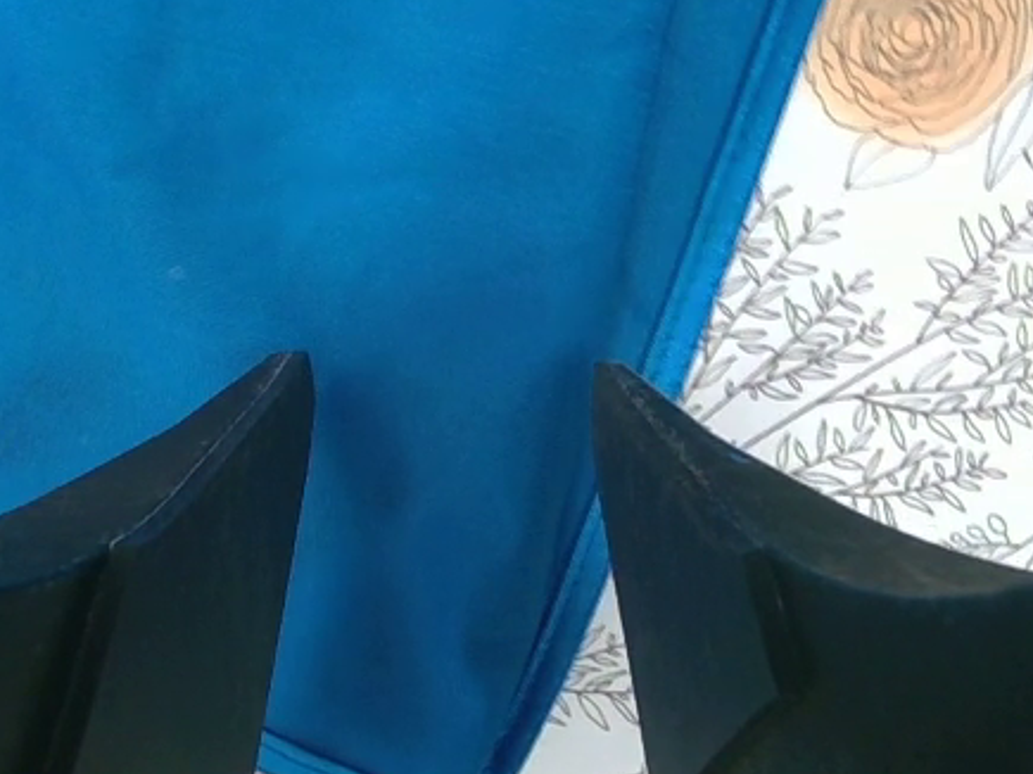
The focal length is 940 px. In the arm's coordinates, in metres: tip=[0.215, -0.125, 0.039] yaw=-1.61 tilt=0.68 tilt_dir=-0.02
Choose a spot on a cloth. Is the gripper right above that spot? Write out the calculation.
Cloth: pixel (176, 34)
Going straight down, the gripper lands at: (451, 343)
Error right in the image ≈ -0.046 m
Error up in the image ≈ 0.054 m
Image right, in the arm's axes = (cos(yaw), sin(yaw)) = (cos(-1.61), sin(-1.61)) = (-0.039, -0.999)
Image up, in the arm's axes = (-sin(yaw), cos(yaw)) = (0.999, -0.039)
Move = error right * image right + error up * image up = -0.046 * (-0.039, -0.999) + 0.054 * (0.999, -0.039) = (0.056, 0.044) m
Goal = tip + move = (0.215, -0.125) + (0.056, 0.044) = (0.271, -0.081) m
Length of the move = sqrt(0.056^2 + 0.044^2) = 0.071 m
Lined up (within 0.02 m)? 0.071 >= 0.02, so no
